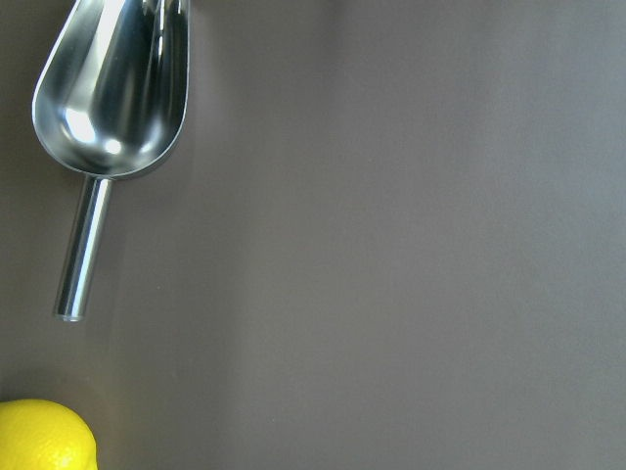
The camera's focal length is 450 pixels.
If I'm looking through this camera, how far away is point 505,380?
35.3 centimeters
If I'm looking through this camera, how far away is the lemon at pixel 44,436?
30.5 centimeters
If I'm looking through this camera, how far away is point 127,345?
34.7 centimeters
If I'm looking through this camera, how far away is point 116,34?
30.8 centimeters
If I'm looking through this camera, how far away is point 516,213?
34.1 centimeters
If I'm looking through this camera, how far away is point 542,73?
33.1 centimeters
